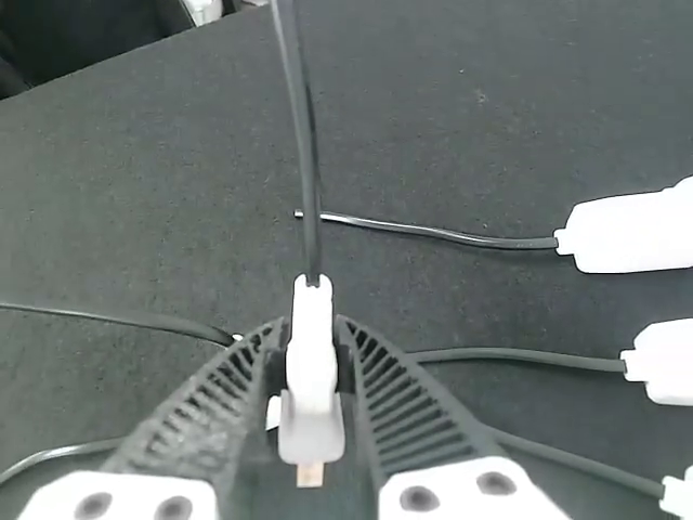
Distance of the white plug at (312,390) from the lens? Report lengths in centimeters. Looks like 11.8 cm.
Please report the distance between the lens and the surface at (623,400). Report lengths in centimeters. That's 18.9 cm.
What distance is the surface at (553,309) from the camera at? Report lengths in centimeters. Close to 21.1 cm.
Kindly provide the distance between the white plug at (312,390) and the surface at (669,476). Report lengths in centimeters. Estimated: 14.4 cm.
If you stretched a string from the surface at (349,81) straight to the surface at (623,400), how long would it be? Report lengths in centimeters. approx 22.4 cm
Checking: how far is the surface at (212,59) from my camera right now? Report lengths in centimeters. That's 34.6 cm.
i need the depth for the surface at (349,81)
Report lengths in centimeters. 30.4 cm or so.
